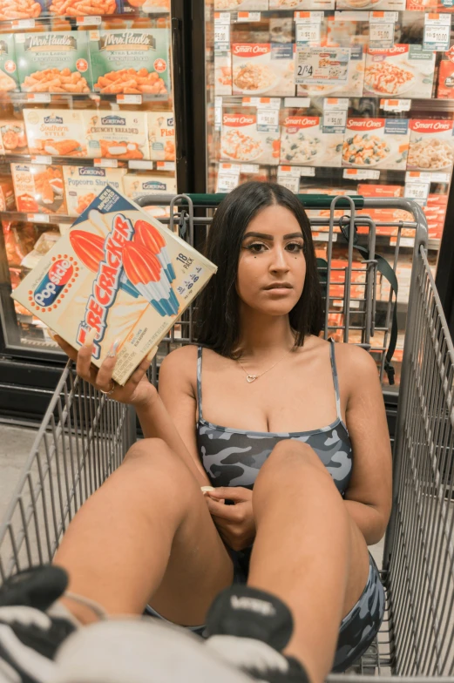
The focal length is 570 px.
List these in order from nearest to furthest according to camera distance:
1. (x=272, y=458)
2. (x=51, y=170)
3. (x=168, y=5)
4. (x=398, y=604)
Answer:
(x=272, y=458) < (x=398, y=604) < (x=168, y=5) < (x=51, y=170)

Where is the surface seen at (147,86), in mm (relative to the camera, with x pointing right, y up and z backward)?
(-341, 1097, -2459)

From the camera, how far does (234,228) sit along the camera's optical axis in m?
1.21

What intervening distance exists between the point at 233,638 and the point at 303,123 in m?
2.23

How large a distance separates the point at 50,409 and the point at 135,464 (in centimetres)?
21

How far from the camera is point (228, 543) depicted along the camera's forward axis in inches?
45.6

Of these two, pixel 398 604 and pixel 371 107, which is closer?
pixel 398 604

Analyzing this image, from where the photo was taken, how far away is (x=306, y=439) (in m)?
1.19

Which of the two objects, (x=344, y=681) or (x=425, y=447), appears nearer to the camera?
(x=344, y=681)

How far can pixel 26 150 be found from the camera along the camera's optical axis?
2.76m

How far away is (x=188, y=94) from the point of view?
2.25 metres

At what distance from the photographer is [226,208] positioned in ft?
4.08

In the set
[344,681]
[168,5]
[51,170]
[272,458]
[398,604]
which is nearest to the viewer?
[344,681]

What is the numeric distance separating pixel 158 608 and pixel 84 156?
2.21m

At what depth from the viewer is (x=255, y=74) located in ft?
7.80

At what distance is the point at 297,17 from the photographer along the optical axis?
2.25 meters

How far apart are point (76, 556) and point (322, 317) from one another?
0.86 meters

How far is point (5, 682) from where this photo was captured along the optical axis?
47cm

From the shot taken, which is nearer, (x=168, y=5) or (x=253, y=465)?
(x=253, y=465)

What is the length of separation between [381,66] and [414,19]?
191 mm

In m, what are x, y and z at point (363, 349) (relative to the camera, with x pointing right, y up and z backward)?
(0.32, -0.02, -1.35)

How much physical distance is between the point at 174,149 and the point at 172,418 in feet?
5.35

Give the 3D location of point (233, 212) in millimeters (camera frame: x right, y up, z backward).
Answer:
(15, 277, -1223)
